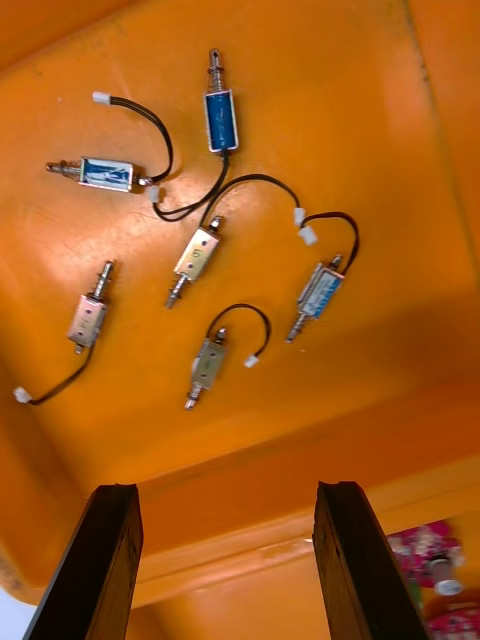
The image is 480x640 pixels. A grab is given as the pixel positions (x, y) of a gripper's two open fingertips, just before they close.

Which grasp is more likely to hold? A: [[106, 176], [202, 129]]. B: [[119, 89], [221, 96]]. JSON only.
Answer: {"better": "A", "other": "finger_hits_object"}

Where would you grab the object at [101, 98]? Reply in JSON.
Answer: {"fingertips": [[103, 76], [202, 171]]}

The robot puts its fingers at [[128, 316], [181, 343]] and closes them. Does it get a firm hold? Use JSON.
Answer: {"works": false, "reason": "misses"}

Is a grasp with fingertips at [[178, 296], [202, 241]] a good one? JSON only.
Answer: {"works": false, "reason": "too_narrow"}

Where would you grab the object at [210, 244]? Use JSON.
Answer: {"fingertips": [[163, 254], [216, 285]]}

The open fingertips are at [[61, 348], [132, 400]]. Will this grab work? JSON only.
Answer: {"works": false, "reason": "slips"}

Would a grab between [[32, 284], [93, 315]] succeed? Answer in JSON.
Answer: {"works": false, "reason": "finger_hits_object"}

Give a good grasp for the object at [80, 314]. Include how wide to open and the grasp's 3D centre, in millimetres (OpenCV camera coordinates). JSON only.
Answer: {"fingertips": [[70, 294], [125, 320]], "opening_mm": 37, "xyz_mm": [-83, -2, 245]}

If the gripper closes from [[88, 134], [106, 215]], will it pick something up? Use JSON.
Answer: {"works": true}

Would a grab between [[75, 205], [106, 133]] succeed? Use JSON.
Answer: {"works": true}

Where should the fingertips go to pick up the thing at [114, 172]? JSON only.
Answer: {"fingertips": [[92, 206], [97, 139]]}

